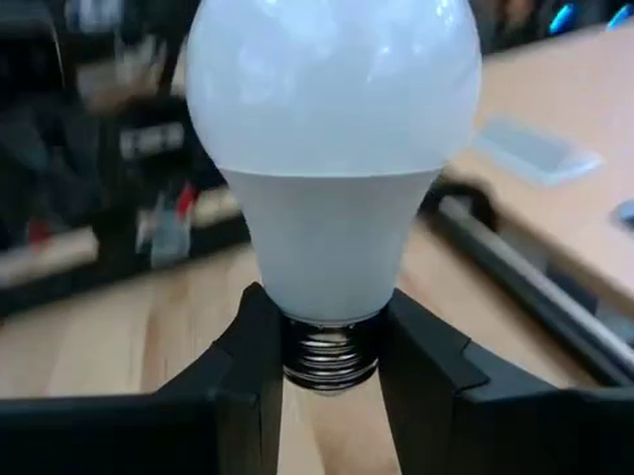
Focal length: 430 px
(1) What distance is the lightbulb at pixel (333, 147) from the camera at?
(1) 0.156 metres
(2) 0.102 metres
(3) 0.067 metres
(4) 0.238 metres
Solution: 3
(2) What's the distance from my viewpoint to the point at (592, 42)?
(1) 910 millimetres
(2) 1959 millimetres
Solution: 1
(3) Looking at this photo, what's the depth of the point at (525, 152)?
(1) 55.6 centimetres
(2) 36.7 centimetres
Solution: 1
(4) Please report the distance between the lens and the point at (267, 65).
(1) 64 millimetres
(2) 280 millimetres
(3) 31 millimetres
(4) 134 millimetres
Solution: 1
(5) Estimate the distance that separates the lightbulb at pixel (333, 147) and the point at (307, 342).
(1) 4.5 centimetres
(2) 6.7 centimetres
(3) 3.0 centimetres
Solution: 1
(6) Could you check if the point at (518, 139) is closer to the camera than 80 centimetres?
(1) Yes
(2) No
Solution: 1
